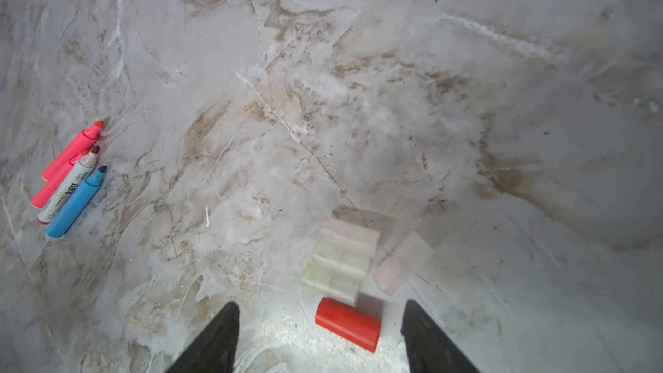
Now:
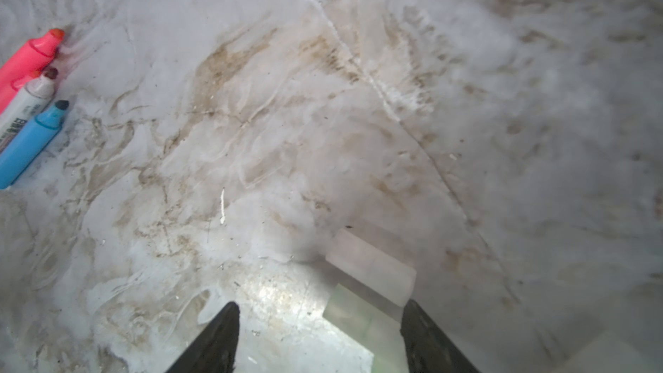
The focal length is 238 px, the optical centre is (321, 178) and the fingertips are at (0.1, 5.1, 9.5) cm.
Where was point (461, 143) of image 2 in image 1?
[331, 147]
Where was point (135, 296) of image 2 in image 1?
[153, 293]
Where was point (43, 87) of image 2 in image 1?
[90, 160]
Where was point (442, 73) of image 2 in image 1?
[317, 111]
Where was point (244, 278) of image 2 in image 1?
[223, 260]
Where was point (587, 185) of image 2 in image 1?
[392, 158]
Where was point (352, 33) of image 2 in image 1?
[270, 97]
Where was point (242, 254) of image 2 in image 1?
[221, 244]
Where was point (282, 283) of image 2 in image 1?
[246, 257]
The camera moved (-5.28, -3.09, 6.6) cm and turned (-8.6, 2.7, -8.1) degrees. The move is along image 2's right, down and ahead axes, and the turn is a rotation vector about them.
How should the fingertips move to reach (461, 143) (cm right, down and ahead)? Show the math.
In image 1: (331, 147)
Lens distortion: small
Without the rotation = (331, 147) rotated by (8.6, -2.7, 8.1) degrees = (327, 111)
Parallax in x = 327 - 461 = -134 px
Pixels from centre = 327 - 321 = 6 px
Depth = (focal length × move right - pixels from centre × move ahead) / parallax = (238 × (-5.28) - 6 × 6.6) / (-134) = (-1256.64 - 39.6) / (-134) = -1296.24 / (-134) = 9.7 cm
Right of the camera = (x - centre x) × depth / focal length = (461 - 321) × 9.7 / 238 = 5.7 cm
Down from the camera = (y - centre y) × depth / focal length = (143 - 178) × 9.7 / 238 = -1.4 cm
From the fingertips = (right, down, depth) - fingertips = (5.7, -1.4, 9.7) - (0.1, 5.1, 9.5) = (5.6, -6.5, 0.2) cm
Between the fingers? no
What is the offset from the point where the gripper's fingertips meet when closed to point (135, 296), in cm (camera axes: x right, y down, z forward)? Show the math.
In image 1: (153, 293)
Lens distortion: small
Without the rotation = (153, 293) rotated by (8.6, -2.7, 8.1) degrees = (133, 230)
Parallax in y = 230 - 296 = -66 px
Pixels from centre = 230 - 178 = 52 px
Depth = (focal length × move down - pixels from centre × move ahead) / parallax = (238 × (-3.09) - 52 × 6.6) / (-66) = (-735.42 - 343.2) / (-66) = -1078.62 / (-66) = 16.3 cm
Right of the camera ≈ -12.7 cm
Down from the camera ≈ 7.6 cm
From the fingertips = (right, down, depth) - fingertips = (-12.7, 7.6, 16.3) - (0.1, 5.1, 9.5) = (-12.8, 2.5, 6.8) cm
Between the fingers? no
